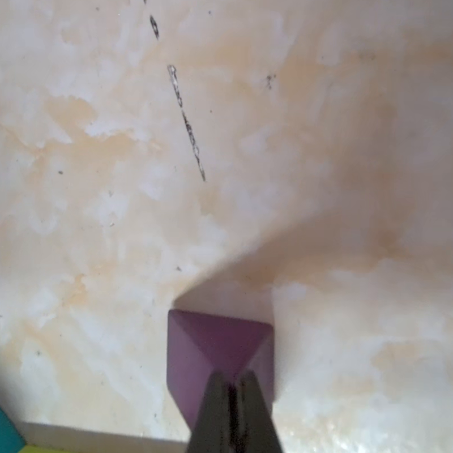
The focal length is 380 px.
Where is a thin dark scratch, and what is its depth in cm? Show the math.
Pixel: (171, 67)
Edges: (170, 64), (205, 181)
Apparent size = sqrt((205 - 170)**2 + (181 - 64)**2) = 122 px
Real size ~ 4.4 cm
Distance = focal length * real size / apparent size = 380 * 4.4 / 122 = 13.7 cm
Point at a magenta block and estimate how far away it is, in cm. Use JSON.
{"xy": [209, 343], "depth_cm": 11.9}
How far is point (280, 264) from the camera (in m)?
0.132
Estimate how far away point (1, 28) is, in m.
0.179
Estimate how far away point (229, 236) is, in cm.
13.9
